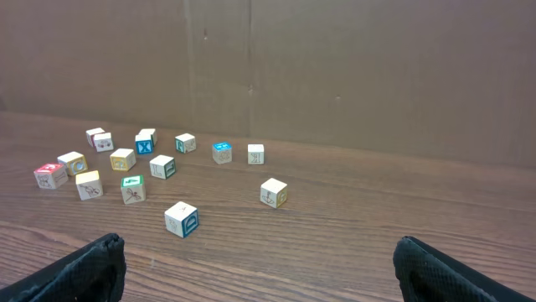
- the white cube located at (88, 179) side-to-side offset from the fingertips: 27.1 cm left.
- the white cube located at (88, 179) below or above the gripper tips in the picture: Above.
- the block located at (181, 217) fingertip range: 27.2 cm.
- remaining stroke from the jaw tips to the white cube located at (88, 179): 27.9 cm.
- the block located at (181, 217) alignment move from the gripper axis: 10.7 cm left / 14.8 cm down.
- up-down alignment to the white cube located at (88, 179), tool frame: 14.0 cm down.
